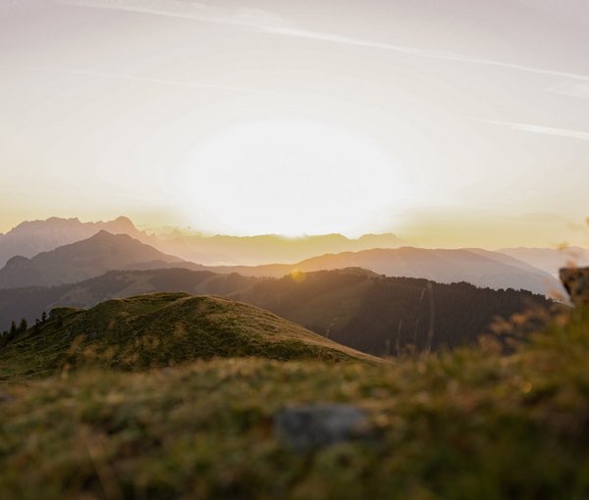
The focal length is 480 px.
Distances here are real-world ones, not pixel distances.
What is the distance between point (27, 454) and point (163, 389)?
2529 millimetres

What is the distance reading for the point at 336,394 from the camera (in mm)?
8078

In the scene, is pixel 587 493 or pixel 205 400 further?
pixel 205 400

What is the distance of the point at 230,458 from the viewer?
20.6 feet

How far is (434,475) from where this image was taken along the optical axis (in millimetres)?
5520

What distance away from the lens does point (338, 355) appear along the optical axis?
3962 cm

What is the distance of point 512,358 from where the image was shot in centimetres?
852

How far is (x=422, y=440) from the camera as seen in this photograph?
6.04 meters

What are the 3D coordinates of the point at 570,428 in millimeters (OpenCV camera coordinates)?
(3253, 2109, 5688)

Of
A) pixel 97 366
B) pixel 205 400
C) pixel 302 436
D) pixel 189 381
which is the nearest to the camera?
pixel 302 436

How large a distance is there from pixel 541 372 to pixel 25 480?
7.53 meters

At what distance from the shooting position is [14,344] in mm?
60844

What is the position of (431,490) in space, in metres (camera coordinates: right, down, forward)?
(1.50, 2.63, 5.28)

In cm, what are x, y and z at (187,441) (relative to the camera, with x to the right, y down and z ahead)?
(-154, 275, 691)

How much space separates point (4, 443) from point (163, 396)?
9.68 feet

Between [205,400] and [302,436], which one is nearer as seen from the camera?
[302,436]

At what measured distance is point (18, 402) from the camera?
10914 mm

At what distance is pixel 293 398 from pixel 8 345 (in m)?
67.2

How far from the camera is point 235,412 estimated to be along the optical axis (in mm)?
7746

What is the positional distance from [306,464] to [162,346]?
3740cm

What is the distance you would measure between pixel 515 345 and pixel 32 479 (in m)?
7.86

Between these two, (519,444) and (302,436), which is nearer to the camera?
(519,444)

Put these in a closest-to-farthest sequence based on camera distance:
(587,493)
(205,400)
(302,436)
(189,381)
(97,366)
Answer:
(587,493) → (302,436) → (205,400) → (189,381) → (97,366)
